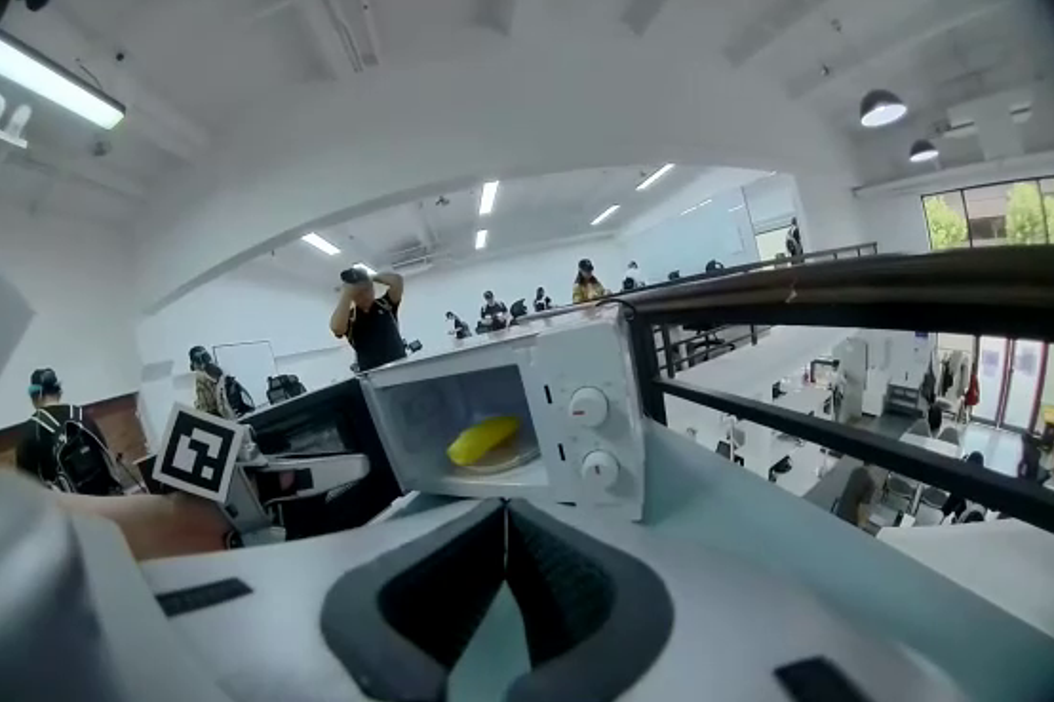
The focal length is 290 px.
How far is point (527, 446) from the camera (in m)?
0.47
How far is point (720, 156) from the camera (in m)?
2.32
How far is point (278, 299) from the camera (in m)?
3.87
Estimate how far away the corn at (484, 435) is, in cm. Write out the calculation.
True span ≈ 14.4 cm
Endpoints: (449, 459), (515, 416)
Apparent span = sqrt((515 - 449)^2 + (459 - 416)^2) = 79 px
Depth = focal length * true span / apparent span = 290 * 14.4 / 79 = 52.9 cm
